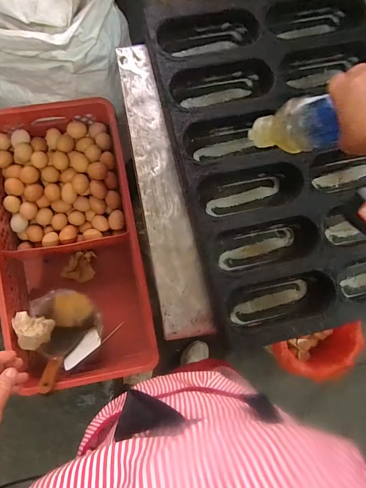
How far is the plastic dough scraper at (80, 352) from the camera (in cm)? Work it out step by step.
Opposite edges: (63, 369), (99, 333)
Actual span: about 11.8 cm
Span in the image = sqrt((99 - 63)^2 + (369 - 333)^2) = 51 px
Focal length: about 330 px
Distance from the camera = focal length * actual span / span in the image = 330 * 11.8 / 51 = 76.4 cm
